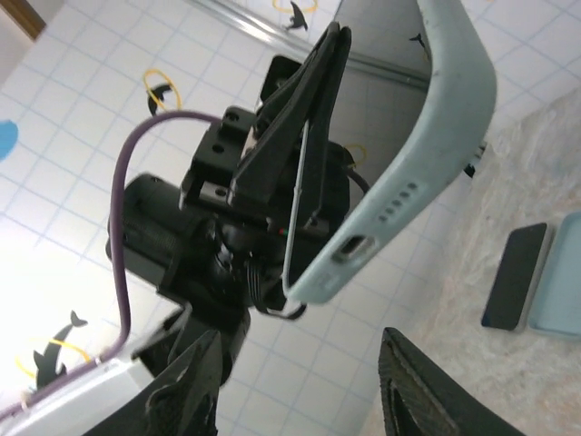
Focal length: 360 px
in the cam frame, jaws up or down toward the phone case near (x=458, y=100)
up
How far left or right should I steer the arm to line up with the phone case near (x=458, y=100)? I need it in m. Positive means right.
0.021
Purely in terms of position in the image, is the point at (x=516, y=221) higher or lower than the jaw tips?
higher
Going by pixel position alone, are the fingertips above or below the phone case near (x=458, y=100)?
below
